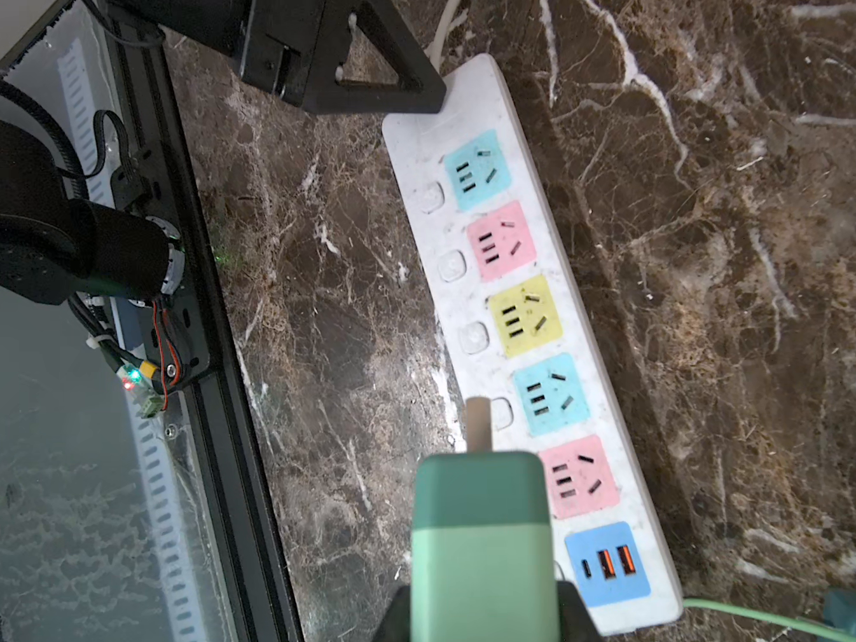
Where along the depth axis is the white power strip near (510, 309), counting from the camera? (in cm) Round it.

24 centimetres

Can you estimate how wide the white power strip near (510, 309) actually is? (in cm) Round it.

8 centimetres

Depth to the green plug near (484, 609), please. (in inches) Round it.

3 inches

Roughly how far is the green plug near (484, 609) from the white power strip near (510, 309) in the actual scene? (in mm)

176 millimetres

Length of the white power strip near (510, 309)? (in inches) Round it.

11 inches

